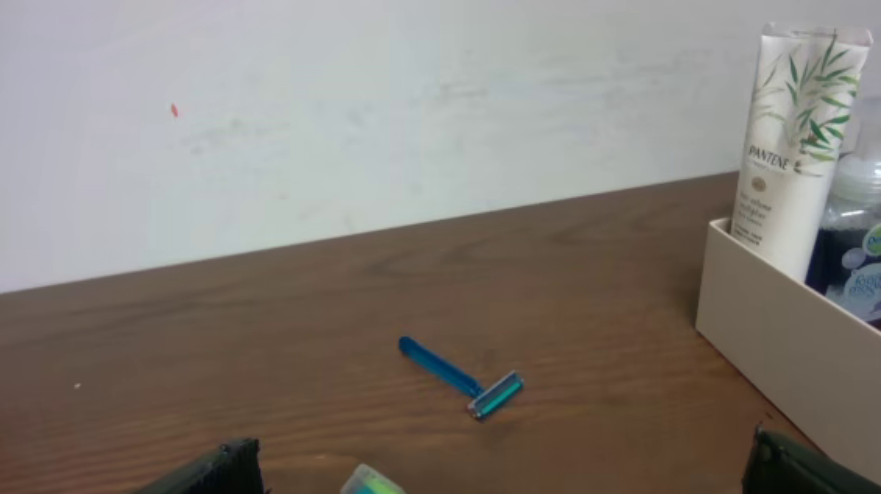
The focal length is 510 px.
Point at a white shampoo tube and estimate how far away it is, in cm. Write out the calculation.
Pixel: (810, 64)
Endpoints: (748, 132), (838, 157)
Apparent size = sqrt((838 - 748)^2 + (157 - 132)^2) = 93 px
Physical size ≈ 5.0 cm
Distance from the camera = focal length * physical size / apparent size = 510 * 5.0 / 93 = 27.4 cm
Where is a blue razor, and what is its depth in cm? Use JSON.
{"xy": [487, 402], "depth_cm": 33.4}
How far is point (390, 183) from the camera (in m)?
0.583
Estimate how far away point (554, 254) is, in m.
0.516
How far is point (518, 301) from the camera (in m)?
0.449
